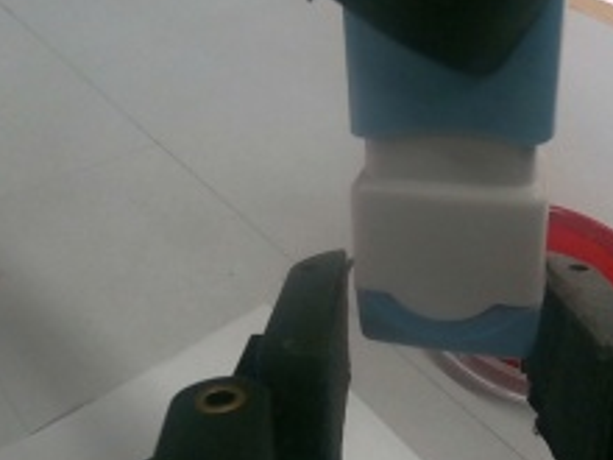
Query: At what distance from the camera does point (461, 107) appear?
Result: Approximately 76 mm.
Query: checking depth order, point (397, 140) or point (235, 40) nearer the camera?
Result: Point (397, 140) sits closer.
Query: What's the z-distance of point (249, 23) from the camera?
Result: About 351 mm.
